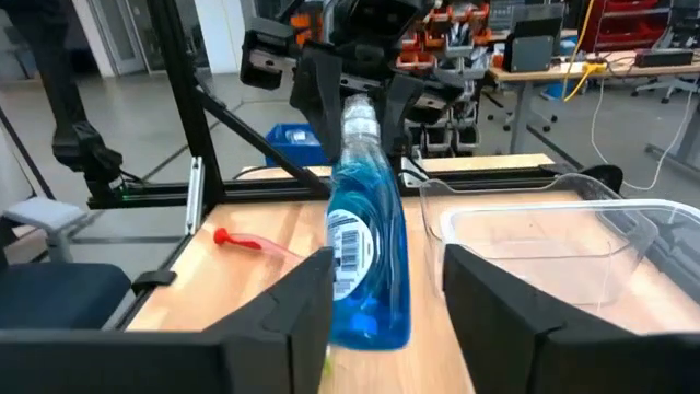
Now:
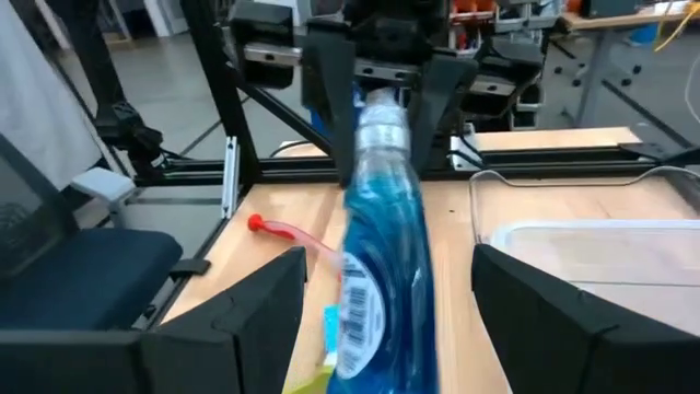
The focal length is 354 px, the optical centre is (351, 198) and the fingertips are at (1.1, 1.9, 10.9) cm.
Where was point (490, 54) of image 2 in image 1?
[430, 78]
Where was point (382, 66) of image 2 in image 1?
[355, 78]
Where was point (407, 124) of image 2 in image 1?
[377, 121]
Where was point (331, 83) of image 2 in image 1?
[323, 85]
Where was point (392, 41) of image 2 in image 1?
[366, 60]
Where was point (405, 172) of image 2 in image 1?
[379, 152]
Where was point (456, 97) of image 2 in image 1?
[408, 107]
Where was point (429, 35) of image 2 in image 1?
[389, 61]
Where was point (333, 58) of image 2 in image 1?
[324, 67]
